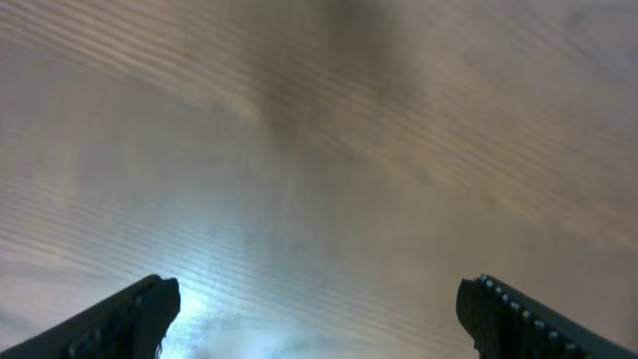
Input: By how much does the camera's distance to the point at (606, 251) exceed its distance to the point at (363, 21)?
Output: Approximately 2.2 inches.
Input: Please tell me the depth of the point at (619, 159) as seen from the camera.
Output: Approximately 15.5 inches.
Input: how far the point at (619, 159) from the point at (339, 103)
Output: Approximately 14.1 inches.
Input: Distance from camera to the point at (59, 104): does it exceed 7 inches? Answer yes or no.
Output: Yes.
